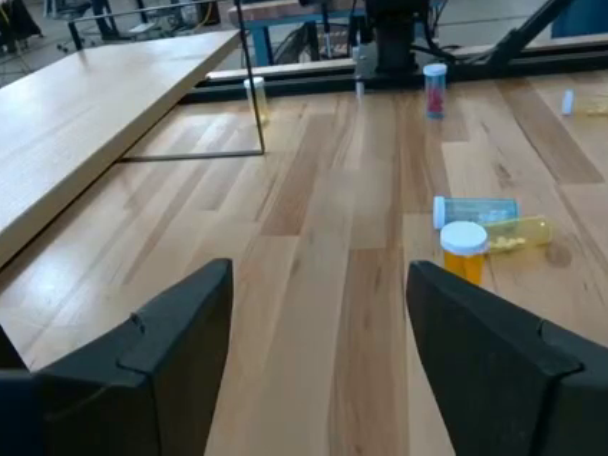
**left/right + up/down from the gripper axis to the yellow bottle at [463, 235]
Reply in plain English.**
To line the gripper up with the yellow bottle at [463, 235] in its own frame, it should move 9.3 centimetres to the right and 5.6 centimetres down.

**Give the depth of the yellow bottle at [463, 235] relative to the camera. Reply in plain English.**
The estimated depth of the yellow bottle at [463, 235] from the camera is 27.2 centimetres.

